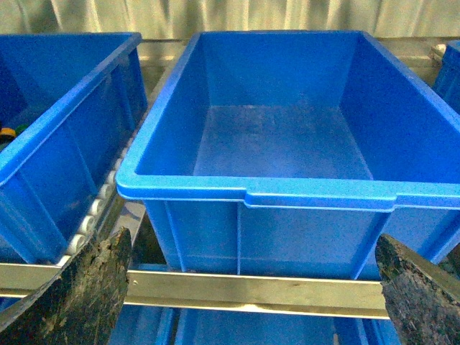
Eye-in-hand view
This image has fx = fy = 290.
Figure out the distance from the fingertips to the box located at <251, 190>.
Options: 1.3 cm | 2.8 cm | 12.4 cm | 5.9 cm
Answer:
12.4 cm
